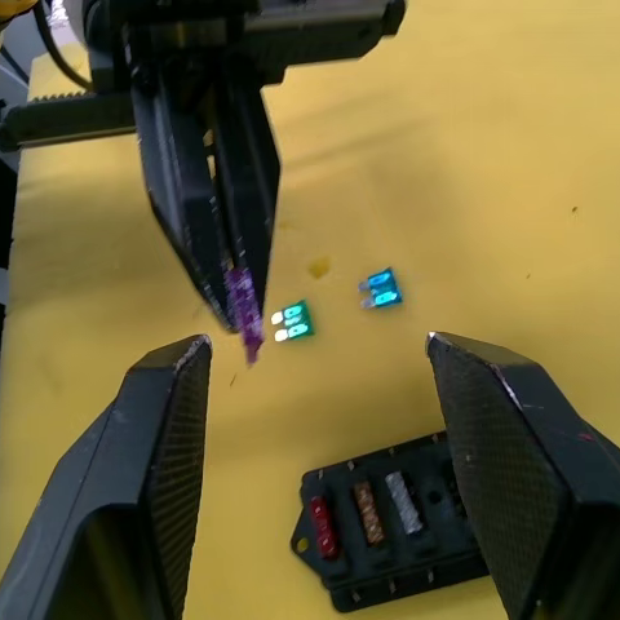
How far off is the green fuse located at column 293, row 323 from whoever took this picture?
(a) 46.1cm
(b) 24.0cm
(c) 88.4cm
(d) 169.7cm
b
